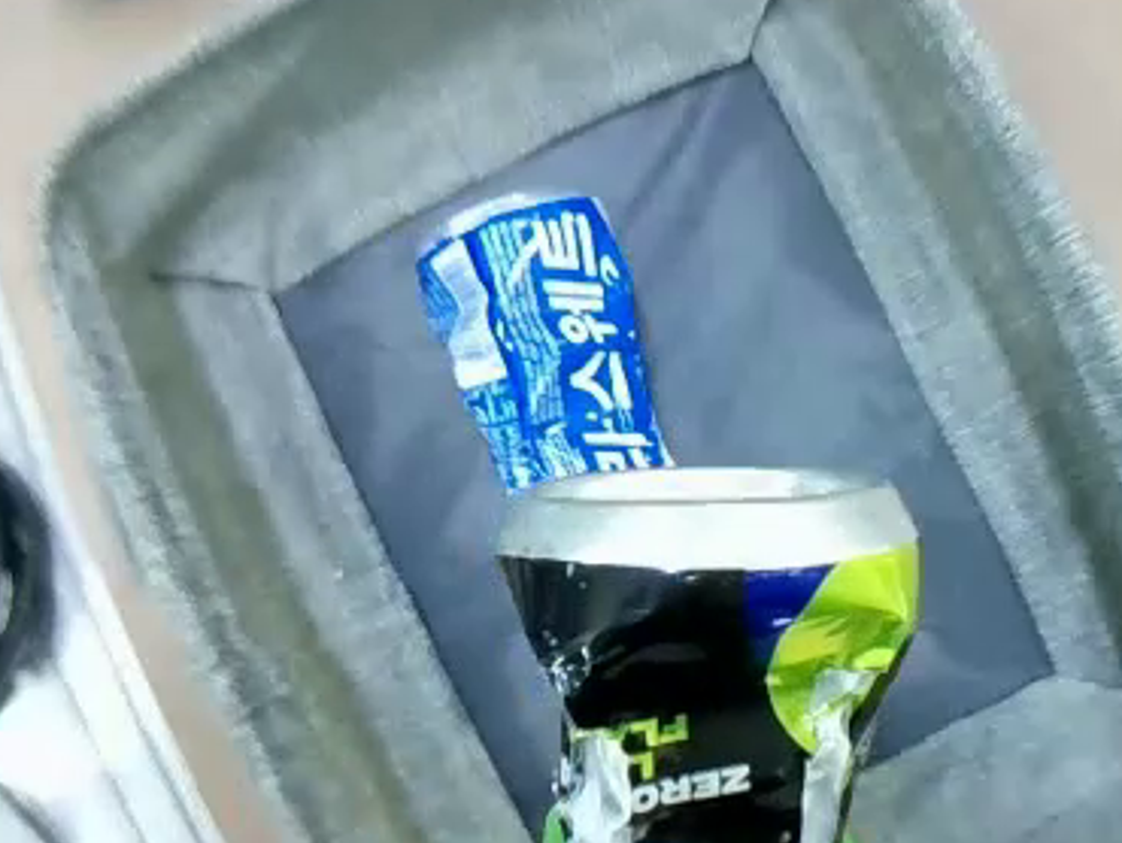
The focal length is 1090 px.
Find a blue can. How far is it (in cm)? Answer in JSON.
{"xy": [523, 280], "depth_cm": 25.4}
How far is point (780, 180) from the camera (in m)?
0.30
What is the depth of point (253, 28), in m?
0.23
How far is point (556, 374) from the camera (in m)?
0.26
